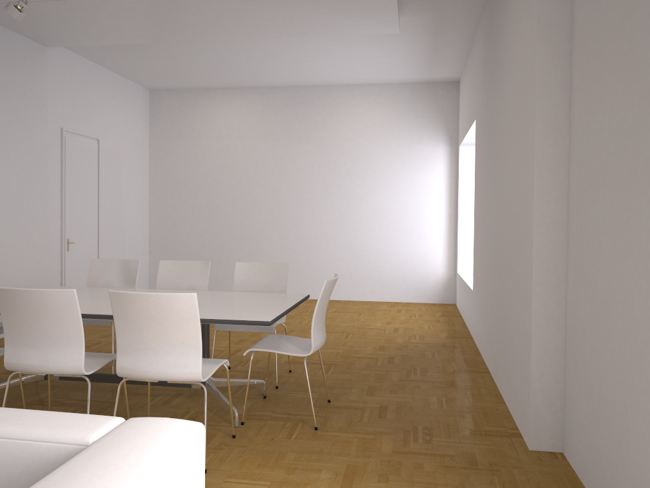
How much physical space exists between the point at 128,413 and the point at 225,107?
683 cm

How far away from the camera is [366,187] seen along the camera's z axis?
29.8 feet

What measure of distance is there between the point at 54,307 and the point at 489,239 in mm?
3598

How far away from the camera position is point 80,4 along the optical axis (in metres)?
5.36

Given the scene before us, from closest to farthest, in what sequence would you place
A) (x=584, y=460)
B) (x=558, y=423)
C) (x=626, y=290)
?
(x=626, y=290) < (x=584, y=460) < (x=558, y=423)

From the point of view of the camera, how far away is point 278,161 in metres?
9.32

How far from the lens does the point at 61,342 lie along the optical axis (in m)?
3.00

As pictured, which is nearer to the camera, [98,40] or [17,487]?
[17,487]

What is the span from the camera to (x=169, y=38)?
20.8 feet

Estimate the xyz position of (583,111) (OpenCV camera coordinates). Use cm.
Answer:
(132, -62, 289)

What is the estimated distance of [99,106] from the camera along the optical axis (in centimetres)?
815

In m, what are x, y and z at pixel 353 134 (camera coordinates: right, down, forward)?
(0.47, -1.58, 9.11)

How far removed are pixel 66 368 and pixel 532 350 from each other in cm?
257

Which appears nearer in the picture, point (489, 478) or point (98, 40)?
point (489, 478)

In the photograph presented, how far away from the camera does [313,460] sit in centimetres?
304

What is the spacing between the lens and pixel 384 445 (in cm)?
326

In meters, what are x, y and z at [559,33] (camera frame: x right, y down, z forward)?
(1.31, -1.11, 3.14)

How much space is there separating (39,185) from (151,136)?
3.25m

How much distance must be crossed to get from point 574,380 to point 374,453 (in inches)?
45.1

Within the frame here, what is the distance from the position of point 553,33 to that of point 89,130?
6605 mm

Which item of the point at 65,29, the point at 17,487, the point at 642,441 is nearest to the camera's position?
the point at 17,487

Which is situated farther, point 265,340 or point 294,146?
point 294,146

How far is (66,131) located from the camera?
737cm
